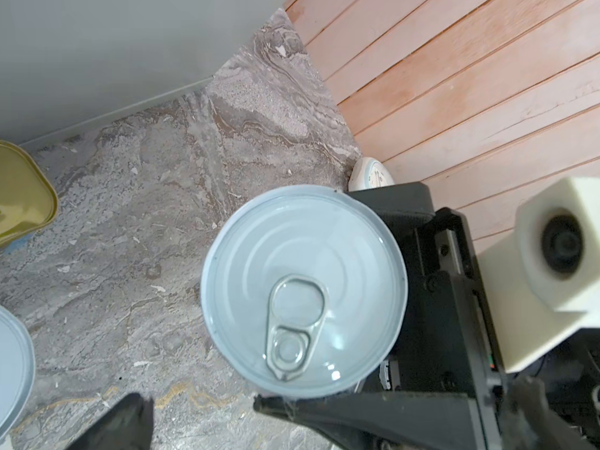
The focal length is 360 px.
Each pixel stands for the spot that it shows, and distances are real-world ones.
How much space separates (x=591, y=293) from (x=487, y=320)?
0.06m

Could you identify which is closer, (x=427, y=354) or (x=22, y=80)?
(x=427, y=354)

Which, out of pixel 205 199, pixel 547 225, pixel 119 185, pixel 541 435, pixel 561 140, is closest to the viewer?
pixel 541 435

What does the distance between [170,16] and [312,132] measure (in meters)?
0.33

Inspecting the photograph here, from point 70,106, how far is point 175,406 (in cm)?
22.1

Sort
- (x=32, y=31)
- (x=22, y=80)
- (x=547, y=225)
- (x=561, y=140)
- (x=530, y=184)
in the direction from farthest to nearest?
(x=530, y=184)
(x=561, y=140)
(x=22, y=80)
(x=32, y=31)
(x=547, y=225)

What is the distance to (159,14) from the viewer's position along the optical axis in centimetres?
20.2

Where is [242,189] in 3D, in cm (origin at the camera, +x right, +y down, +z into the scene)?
(-6.3, -3.8, 40.4)

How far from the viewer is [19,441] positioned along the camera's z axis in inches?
9.11

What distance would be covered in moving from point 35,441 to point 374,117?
0.61 metres

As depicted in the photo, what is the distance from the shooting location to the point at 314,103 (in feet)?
1.82

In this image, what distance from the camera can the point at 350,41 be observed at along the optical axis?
0.62m

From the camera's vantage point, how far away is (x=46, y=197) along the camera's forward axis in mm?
228

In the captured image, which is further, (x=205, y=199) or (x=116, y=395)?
(x=205, y=199)

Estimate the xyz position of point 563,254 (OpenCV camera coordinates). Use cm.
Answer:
(8.5, 0.9, 11.0)

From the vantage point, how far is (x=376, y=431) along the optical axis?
4.98 inches

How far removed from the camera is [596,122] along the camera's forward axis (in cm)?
50.6

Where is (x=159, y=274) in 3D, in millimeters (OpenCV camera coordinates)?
(-118, 38, 315)

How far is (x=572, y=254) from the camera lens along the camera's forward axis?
107 millimetres

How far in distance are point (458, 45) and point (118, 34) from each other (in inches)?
20.80

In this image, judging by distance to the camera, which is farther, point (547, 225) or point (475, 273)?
point (475, 273)

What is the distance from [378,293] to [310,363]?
0.114ft

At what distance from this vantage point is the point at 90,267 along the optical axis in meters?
0.28
